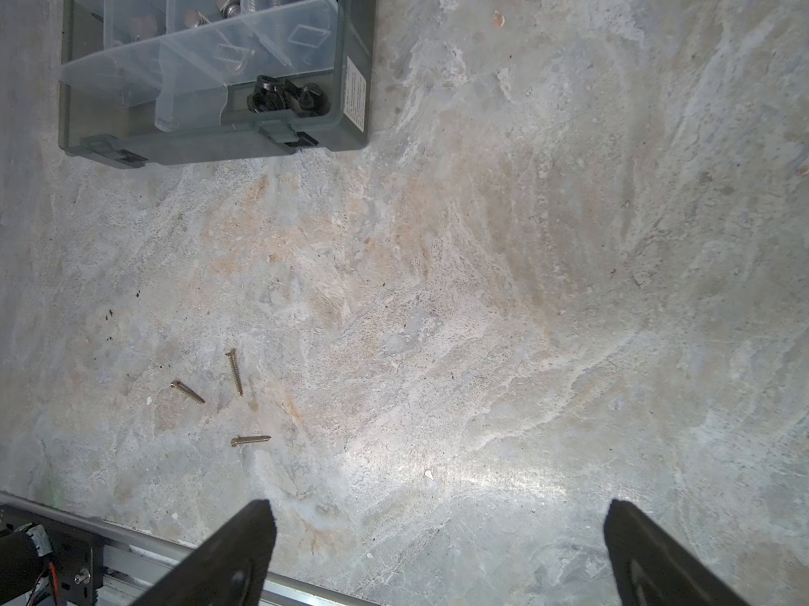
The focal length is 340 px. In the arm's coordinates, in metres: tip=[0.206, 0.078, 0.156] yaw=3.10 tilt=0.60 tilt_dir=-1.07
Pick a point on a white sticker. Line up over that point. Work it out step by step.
White sticker: pixel (354, 91)
Where the gripper would land: (504, 411)
Offset right in the image ≈ -0.097 m
Offset up in the image ≈ 0.208 m
Image right, in the arm's axes = (cos(yaw), sin(yaw)) = (cos(3.10), sin(3.10)) = (-0.999, 0.042)
Image up, in the arm's axes = (-sin(yaw), cos(yaw)) = (-0.042, -0.999)
Move = offset right * image right + offset up * image up = -0.097 * (-0.999, 0.042) + 0.208 * (-0.042, -0.999) = (0.088, -0.212) m
Target = tip + move = (0.206, 0.078) + (0.088, -0.212) = (0.294, -0.134) m
Length of the move = sqrt(0.088^2 + (-0.212)^2) = 0.230 m
Lined up before the move (within 0.02 m)? 0.230 >= 0.02, so no
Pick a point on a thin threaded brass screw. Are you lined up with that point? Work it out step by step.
Thin threaded brass screw: pixel (239, 440)
Where the gripper would land: (504, 411)
Offset right in the image ≈ -0.238 m
Offset up in the image ≈ -0.039 m
Image right, in the arm's axes = (cos(yaw), sin(yaw)) = (cos(3.10), sin(3.10)) = (-0.999, 0.042)
Image up, in the arm's axes = (-sin(yaw), cos(yaw)) = (-0.042, -0.999)
Move = offset right * image right + offset up * image up = -0.238 * (-0.999, 0.042) + (-0.039) * (-0.042, -0.999) = (0.239, 0.029) m
Target = tip + move = (0.206, 0.078) + (0.239, 0.029) = (0.445, 0.107) m
Length of the move = sqrt(0.239^2 + 0.029^2) = 0.241 m
Lined up (within 0.02 m)? 0.241 >= 0.02, so no
